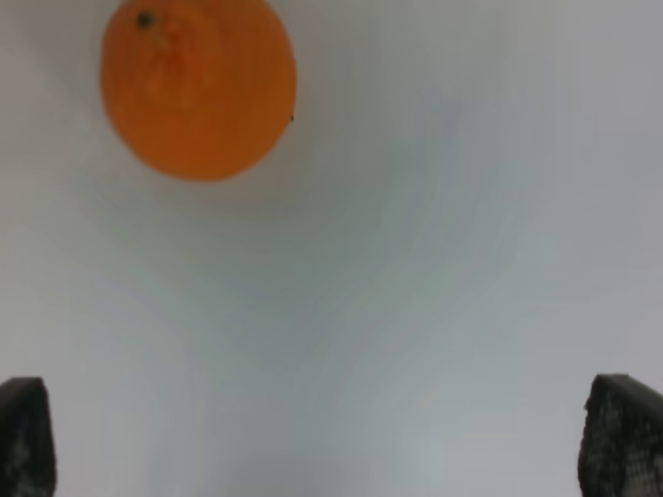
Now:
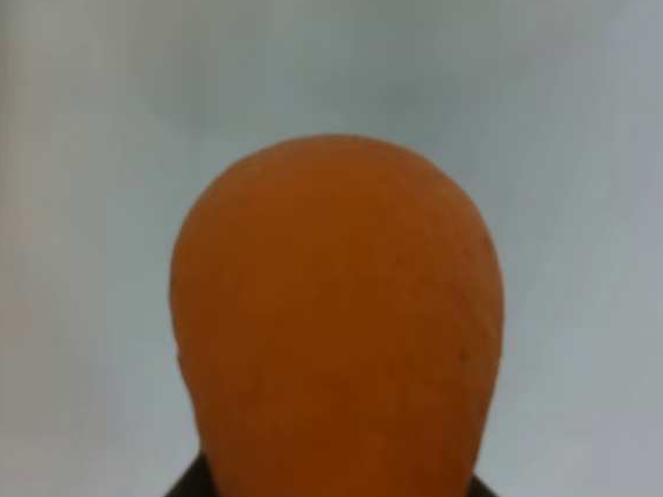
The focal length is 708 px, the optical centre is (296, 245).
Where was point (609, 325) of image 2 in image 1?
[473, 13]
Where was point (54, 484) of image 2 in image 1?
out of view
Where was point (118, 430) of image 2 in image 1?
[11, 168]
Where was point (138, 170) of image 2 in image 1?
out of view
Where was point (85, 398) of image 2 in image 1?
out of view
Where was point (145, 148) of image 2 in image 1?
out of view
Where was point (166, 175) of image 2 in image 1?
out of view
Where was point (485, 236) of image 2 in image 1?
out of view
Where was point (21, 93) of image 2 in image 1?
out of view
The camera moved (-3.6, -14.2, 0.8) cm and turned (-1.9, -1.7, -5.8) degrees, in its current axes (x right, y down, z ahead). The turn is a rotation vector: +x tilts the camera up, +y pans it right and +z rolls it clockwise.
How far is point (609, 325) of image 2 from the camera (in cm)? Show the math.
Match in image 1: (473, 13)
Lens distortion: small
With the camera's turn undone = (473, 13) rotated by (1.9, 1.7, 5.8) degrees = (522, 5)
Disparity in y = 5 - 325 = -320 px
Pixels from centre = 5 - 245 = -240 px
Depth = (focal length × move down - pixels from centre × move ahead) / disparity = (708 × (-14.2) - (-240) × 0.8) / (-320) = (-10053.6 - (-192)) / (-320) = -9861.6 / (-320) = 30.8 cm
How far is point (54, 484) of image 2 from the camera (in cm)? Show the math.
Match in image 1: out of view, so can't triangulate
Depth ≈ 32.7 cm
